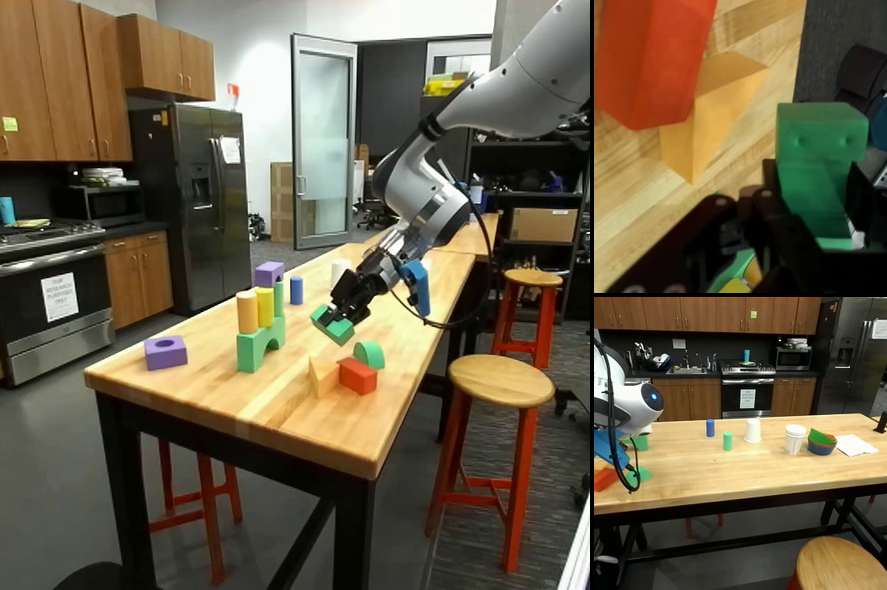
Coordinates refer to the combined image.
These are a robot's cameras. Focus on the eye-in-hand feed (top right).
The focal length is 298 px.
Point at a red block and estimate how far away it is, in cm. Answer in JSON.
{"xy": [653, 64], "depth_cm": 14.0}
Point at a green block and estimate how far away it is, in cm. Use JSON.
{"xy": [822, 134], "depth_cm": 13.7}
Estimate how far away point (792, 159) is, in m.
0.142
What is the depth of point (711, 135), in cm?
19.9
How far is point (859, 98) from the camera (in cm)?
341.1
